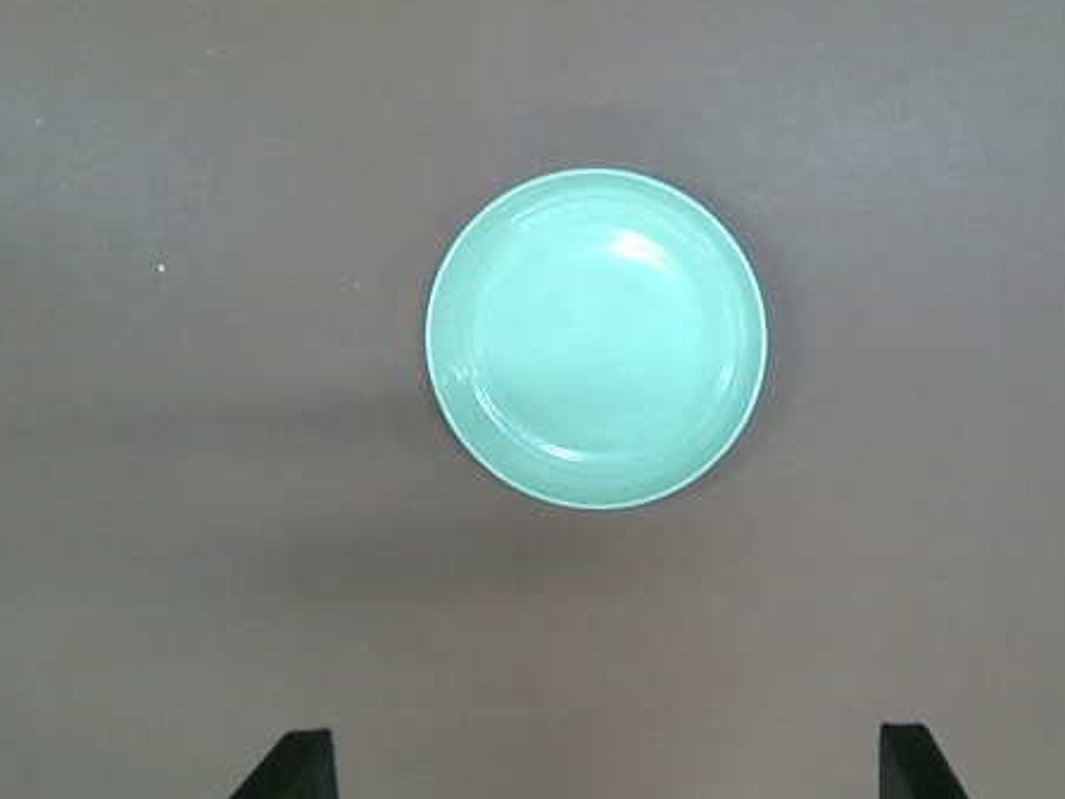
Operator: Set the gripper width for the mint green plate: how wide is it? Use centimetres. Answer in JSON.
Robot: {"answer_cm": 19.8}
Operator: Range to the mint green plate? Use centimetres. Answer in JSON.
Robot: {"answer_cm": 55.4}
